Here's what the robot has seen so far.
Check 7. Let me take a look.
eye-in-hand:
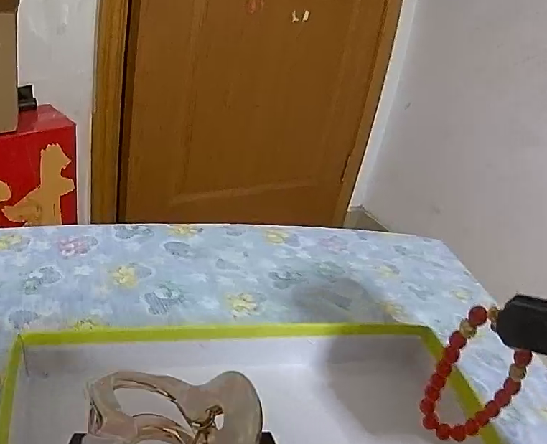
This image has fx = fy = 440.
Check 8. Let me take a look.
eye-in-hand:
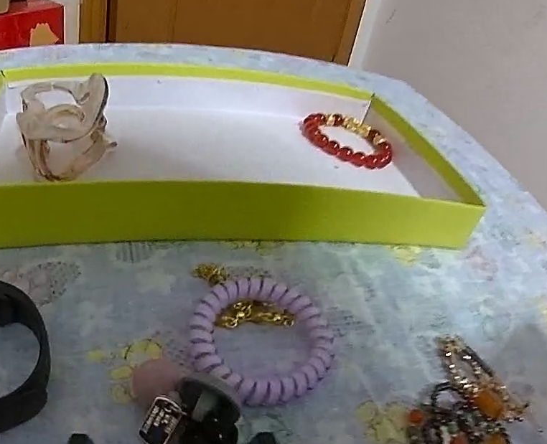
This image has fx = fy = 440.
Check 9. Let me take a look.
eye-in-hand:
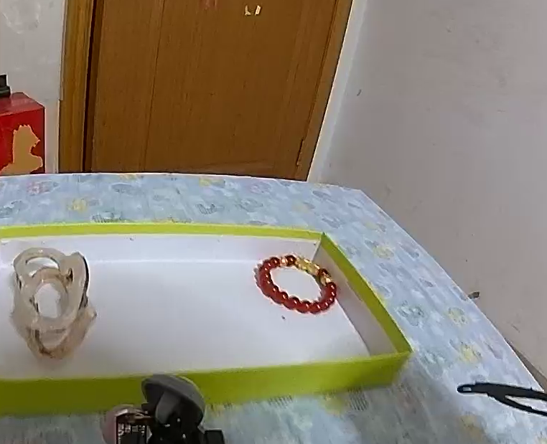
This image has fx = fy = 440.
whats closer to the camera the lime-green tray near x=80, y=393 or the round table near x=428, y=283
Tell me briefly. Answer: The closer one is the lime-green tray.
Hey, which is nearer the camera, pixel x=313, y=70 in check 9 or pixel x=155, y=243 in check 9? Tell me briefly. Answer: Pixel x=155, y=243 in check 9 sits closer.
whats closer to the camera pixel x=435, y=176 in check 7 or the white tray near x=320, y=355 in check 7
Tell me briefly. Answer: The white tray near x=320, y=355 in check 7 sits closer.
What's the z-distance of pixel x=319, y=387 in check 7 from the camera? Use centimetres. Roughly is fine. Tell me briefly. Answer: Close to 27cm.
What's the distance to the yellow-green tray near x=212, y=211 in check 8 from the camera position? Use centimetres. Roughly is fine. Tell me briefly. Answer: Roughly 19cm from the viewpoint.
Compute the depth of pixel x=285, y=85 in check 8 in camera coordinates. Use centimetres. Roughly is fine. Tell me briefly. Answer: Depth: 32cm.
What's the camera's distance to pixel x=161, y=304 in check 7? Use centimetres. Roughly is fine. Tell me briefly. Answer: I'd estimate 30cm.
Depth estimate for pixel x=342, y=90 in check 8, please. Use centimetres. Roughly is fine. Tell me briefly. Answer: 34cm, roughly.
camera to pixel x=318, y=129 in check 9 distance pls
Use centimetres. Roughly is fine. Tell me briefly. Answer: Depth: 158cm.
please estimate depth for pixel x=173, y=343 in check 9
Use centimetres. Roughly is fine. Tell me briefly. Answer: That's 27cm.
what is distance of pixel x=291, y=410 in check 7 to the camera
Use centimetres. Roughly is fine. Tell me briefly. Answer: Pixel x=291, y=410 in check 7 sits about 25cm away.
